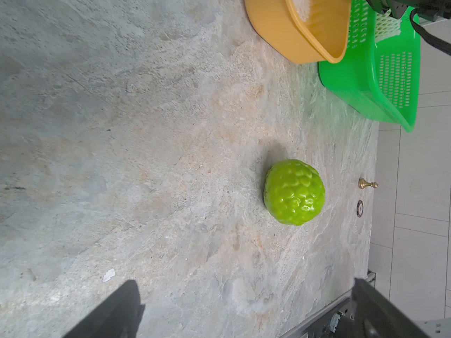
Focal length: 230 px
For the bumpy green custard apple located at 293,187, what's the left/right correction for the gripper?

Right 5.0 centimeters

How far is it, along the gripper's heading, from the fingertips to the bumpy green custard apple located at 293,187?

Approximately 15.3 centimeters

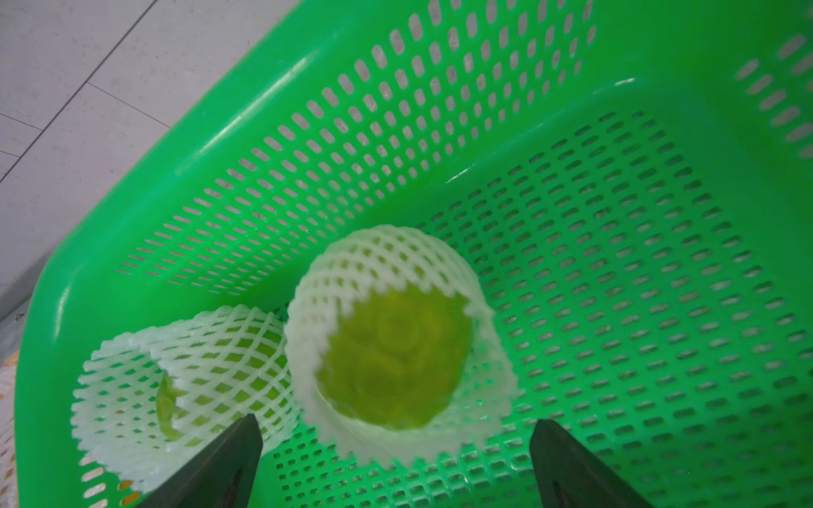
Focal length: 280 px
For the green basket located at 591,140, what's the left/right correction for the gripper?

Right 9.6 centimeters

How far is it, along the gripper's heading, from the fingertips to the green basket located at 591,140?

Approximately 9.0 centimeters

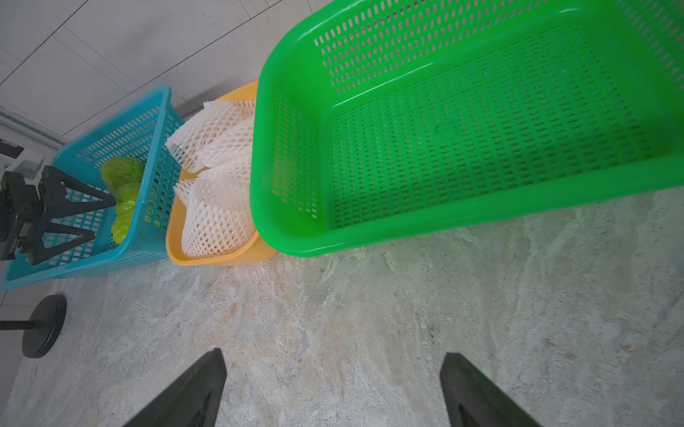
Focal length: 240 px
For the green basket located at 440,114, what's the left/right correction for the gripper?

Right 12.5 centimeters

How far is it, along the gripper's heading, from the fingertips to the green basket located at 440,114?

Approximately 24.4 centimeters

